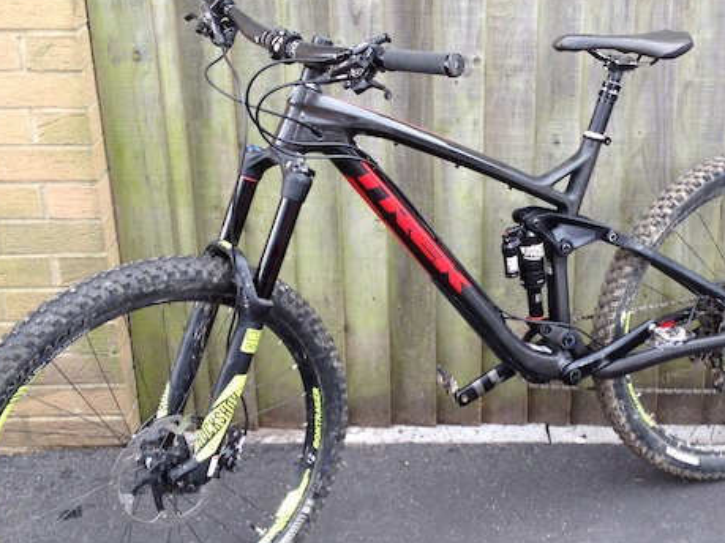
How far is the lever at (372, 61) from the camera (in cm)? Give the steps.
Opposite edges: (385, 33), (385, 98)
Real size ≈ 9.2 cm
Size in pixels = 98 - 33 = 65 px
Focal length ≈ 1280 px
Depth = focal length × real size / size in pixels = 1280 × 9.2 / 65 = 181.2 cm
